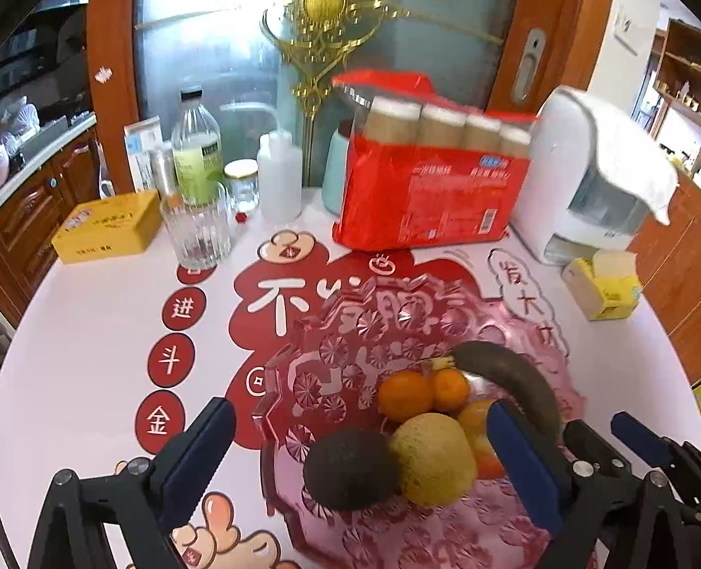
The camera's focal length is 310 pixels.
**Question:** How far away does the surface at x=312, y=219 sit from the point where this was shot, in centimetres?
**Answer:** 45.6 cm.

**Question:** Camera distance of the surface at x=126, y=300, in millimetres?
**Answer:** 315 mm.

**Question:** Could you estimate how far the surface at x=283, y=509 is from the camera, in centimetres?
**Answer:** 14.3 cm.

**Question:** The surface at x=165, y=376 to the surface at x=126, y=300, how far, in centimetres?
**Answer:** 13.2 cm.

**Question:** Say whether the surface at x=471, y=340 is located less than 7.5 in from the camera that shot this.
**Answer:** Nope.

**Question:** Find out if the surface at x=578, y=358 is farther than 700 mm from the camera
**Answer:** Nope.

